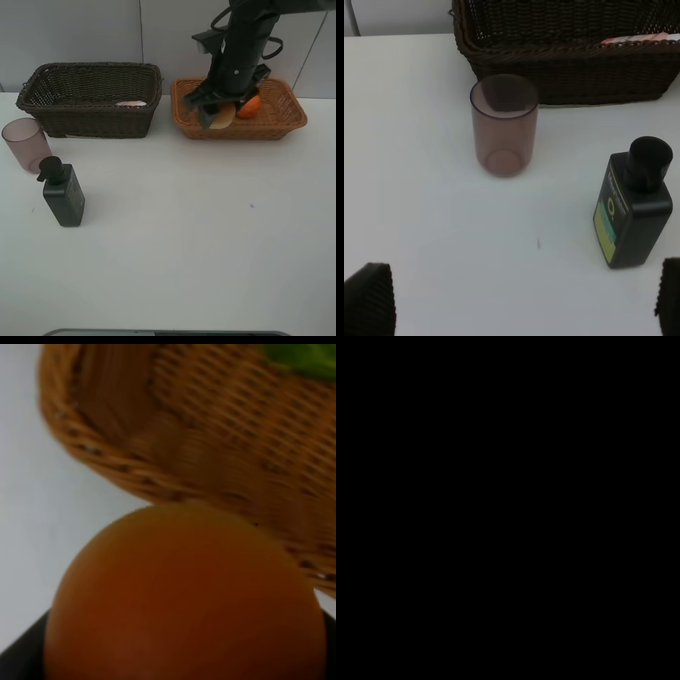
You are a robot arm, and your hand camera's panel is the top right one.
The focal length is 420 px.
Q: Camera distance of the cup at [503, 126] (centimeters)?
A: Depth: 40.4 cm.
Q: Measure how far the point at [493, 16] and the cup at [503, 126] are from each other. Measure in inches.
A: Somewhere around 10.4 in.
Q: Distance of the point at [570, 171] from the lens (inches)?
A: Somewhere near 19.0 in.
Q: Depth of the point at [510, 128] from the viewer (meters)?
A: About 0.409 m.
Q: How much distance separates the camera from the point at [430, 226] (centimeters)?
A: It's 42.9 cm away.
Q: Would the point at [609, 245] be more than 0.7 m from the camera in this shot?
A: Nope
